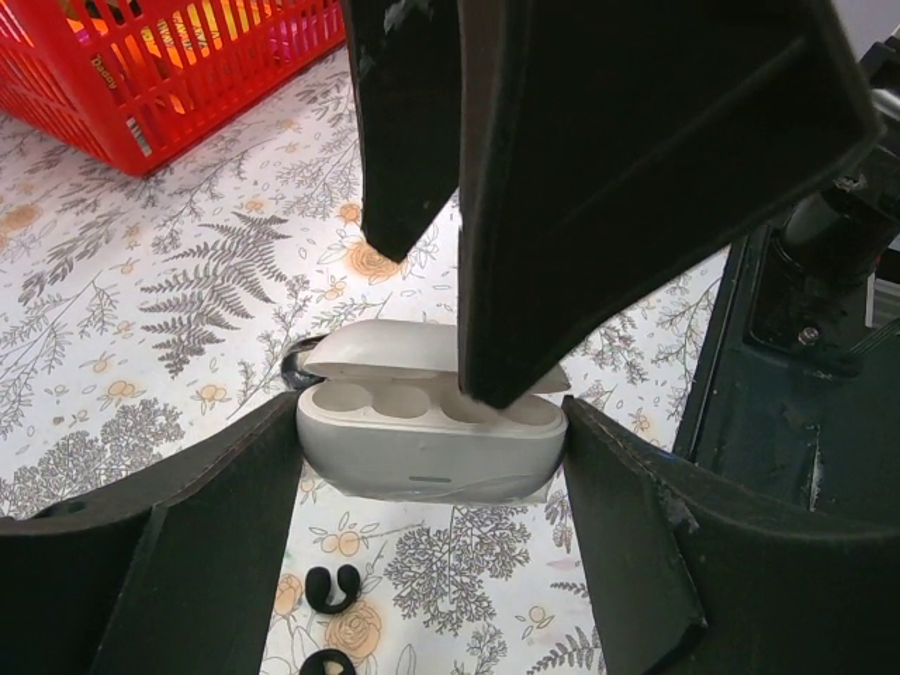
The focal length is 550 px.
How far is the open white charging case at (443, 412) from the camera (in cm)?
13.0
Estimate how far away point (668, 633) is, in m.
0.08
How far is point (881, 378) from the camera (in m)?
0.34
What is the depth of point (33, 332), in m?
0.38
